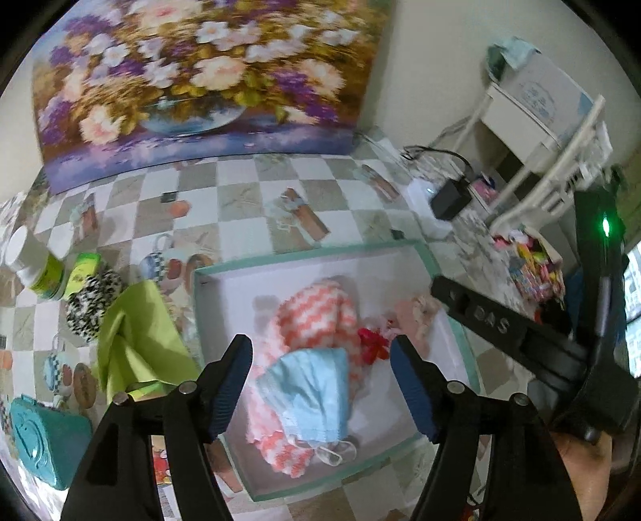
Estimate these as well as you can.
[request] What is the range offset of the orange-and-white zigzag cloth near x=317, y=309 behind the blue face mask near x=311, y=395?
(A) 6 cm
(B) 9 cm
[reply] (A)
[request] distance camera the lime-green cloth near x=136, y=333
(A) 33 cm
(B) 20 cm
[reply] (B)
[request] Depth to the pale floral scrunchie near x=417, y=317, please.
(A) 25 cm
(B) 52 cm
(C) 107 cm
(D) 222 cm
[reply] (A)
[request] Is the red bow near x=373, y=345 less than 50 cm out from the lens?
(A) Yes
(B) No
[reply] (A)
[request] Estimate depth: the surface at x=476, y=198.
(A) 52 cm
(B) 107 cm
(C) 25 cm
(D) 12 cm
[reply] (A)
